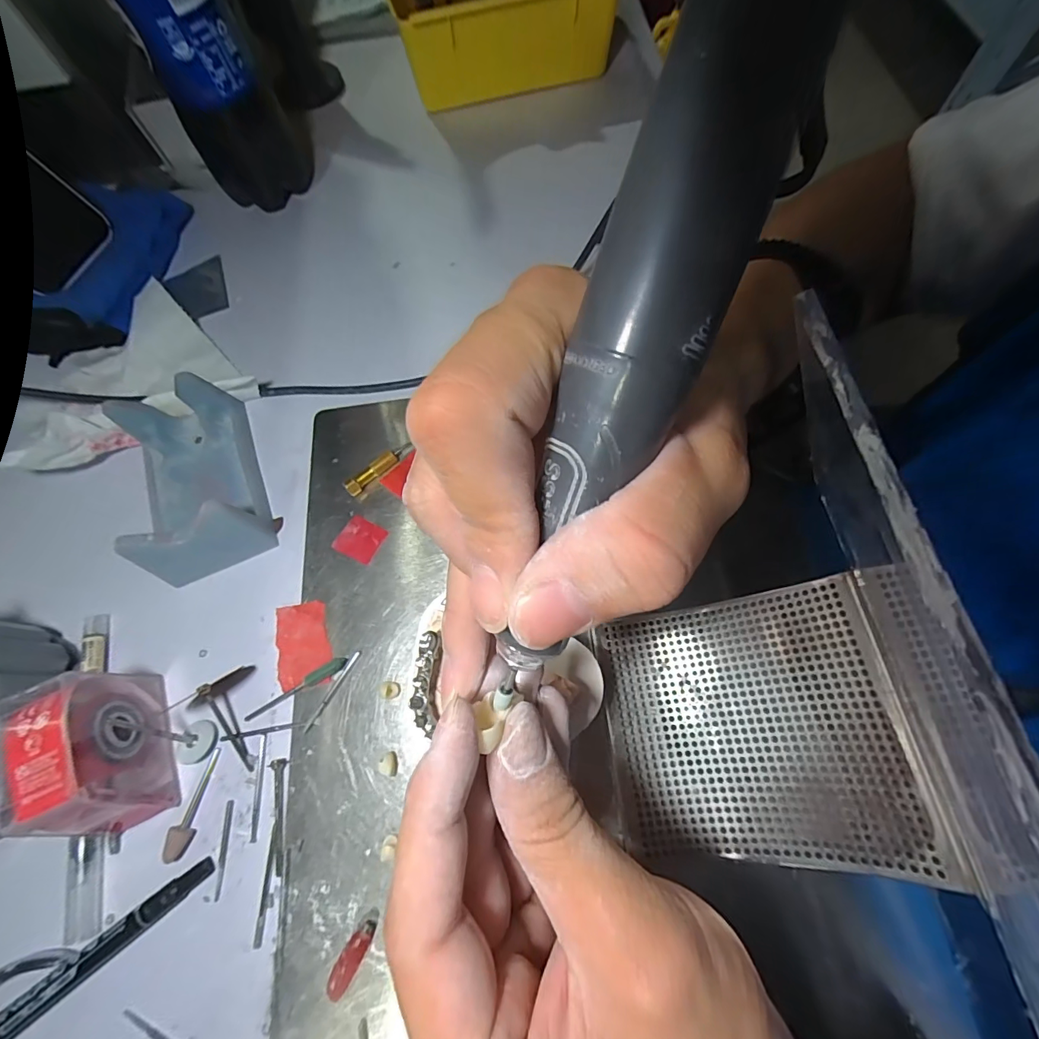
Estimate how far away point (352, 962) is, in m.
0.18
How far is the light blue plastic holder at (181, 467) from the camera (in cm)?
25.3
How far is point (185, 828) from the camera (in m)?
0.21
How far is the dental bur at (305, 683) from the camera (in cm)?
22.5
